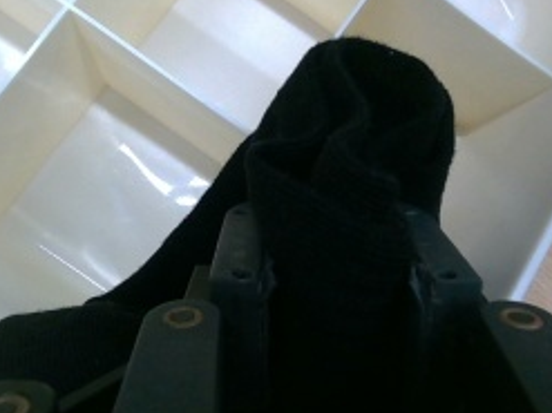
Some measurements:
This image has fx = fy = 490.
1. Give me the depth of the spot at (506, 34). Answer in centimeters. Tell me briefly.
18.6 centimetres, roughly.
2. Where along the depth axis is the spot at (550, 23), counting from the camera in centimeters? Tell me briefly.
17.4 centimetres, roughly.
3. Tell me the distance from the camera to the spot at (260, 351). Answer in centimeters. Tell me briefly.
Close to 7.6 centimetres.
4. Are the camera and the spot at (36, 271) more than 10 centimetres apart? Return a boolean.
true
